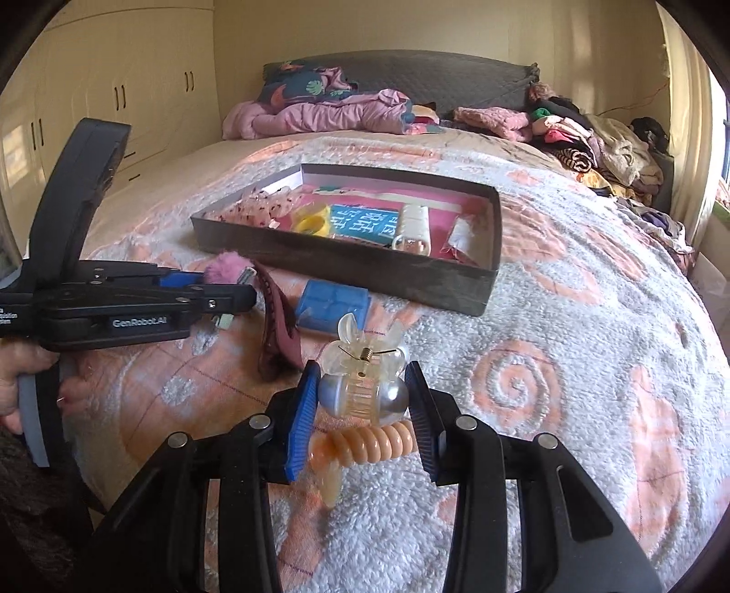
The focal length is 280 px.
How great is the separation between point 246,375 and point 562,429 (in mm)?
190

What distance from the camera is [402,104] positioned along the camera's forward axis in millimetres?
1035

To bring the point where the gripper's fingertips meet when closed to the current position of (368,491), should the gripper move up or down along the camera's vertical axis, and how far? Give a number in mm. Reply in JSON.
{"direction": "down", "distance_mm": 52}

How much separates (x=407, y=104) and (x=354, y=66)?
1041 mm

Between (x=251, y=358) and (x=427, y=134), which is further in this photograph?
(x=427, y=134)

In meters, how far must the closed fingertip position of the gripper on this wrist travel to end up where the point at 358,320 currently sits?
0.046

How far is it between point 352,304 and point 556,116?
173.0 cm

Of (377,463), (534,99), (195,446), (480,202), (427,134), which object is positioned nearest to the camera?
(195,446)

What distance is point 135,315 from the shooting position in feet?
0.294

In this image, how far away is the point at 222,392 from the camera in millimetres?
147

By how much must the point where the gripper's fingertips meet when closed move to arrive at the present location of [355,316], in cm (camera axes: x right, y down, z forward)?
(-0.5, -2.6, 3.8)

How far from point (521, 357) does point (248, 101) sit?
1889 mm

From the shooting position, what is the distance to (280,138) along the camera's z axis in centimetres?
116.2

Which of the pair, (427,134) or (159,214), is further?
(427,134)

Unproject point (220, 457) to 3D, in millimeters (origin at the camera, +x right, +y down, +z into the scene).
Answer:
(-39, 44, 61)

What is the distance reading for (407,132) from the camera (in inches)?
42.44

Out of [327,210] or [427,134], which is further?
[427,134]

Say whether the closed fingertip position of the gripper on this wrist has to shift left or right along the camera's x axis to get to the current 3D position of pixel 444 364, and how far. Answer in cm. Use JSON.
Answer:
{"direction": "right", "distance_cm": 4.8}

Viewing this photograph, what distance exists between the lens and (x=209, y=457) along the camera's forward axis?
0.198ft

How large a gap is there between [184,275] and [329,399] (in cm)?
14.6

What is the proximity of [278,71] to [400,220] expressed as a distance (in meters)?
1.905

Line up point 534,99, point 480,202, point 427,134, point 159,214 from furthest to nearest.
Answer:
point 534,99, point 427,134, point 159,214, point 480,202

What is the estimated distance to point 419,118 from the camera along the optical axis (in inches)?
55.74

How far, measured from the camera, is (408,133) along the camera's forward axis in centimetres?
108.0

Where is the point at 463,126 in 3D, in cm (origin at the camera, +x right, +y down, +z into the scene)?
(63.9, -110.0, 144.9)

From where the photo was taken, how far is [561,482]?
0.046 metres

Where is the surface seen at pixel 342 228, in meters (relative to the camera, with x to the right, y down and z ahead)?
(-0.021, -0.074, 0.286)
